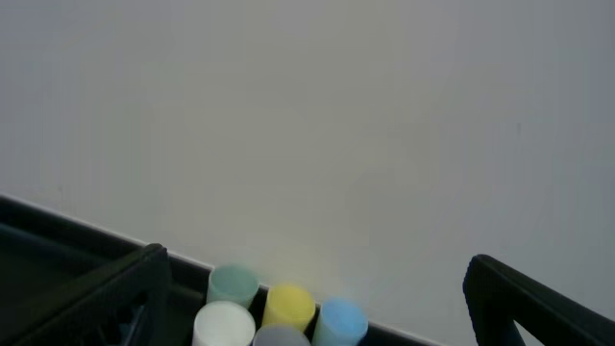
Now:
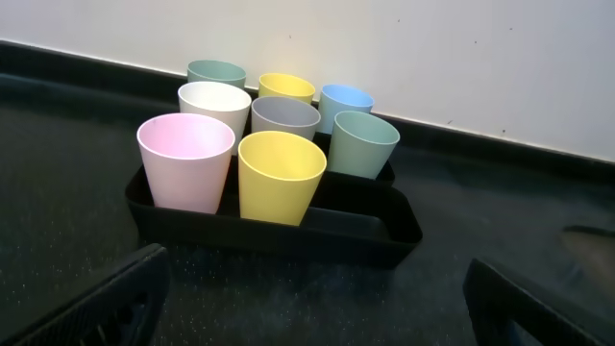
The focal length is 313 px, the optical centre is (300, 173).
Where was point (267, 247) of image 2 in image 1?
out of view
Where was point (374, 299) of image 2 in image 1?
out of view
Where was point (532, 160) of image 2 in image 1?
out of view
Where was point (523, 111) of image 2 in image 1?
out of view
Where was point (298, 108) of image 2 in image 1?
[293, 343]
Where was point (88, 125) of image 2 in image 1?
hidden
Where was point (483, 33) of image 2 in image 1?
hidden
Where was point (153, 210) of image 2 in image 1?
out of view
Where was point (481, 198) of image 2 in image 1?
out of view
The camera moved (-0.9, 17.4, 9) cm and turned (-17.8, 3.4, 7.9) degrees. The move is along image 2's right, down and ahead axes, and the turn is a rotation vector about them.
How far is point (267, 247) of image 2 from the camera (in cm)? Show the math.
Same point in image 1: out of view, so can't triangulate
Depth by eye ≈ 27.9 cm
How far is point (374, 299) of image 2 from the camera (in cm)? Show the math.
Same point in image 1: out of view, so can't triangulate
Depth by eye ≈ 27.0 cm
